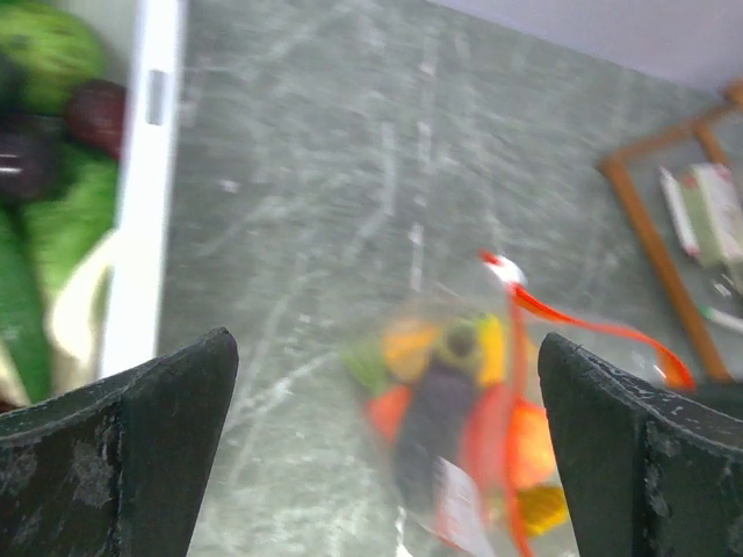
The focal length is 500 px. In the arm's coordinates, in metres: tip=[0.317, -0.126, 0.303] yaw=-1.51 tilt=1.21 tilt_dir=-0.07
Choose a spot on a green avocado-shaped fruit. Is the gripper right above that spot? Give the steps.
Green avocado-shaped fruit: pixel (47, 40)
Spot straight below the gripper: (283, 400)
Error right in the picture ≈ -0.177 m
Error up in the picture ≈ 0.210 m
Picture right, in the arm's axes = (cos(yaw), sin(yaw)) = (cos(-1.51), sin(-1.51)) = (0.061, -0.998)
Picture up, in the arm's axes = (-sin(yaw), cos(yaw)) = (0.998, 0.061)
Move = error right × picture right + error up × picture up = -0.177 × (0.061, -0.998) + 0.210 × (0.998, 0.061) = (0.199, 0.189) m
Target = tip + move = (0.317, -0.126) + (0.199, 0.189) = (0.516, 0.063) m
Distance to move = √(0.199² + 0.189²) = 0.274 m
Lined up (within 0.02 m)? 0.274 ≥ 0.02, so no
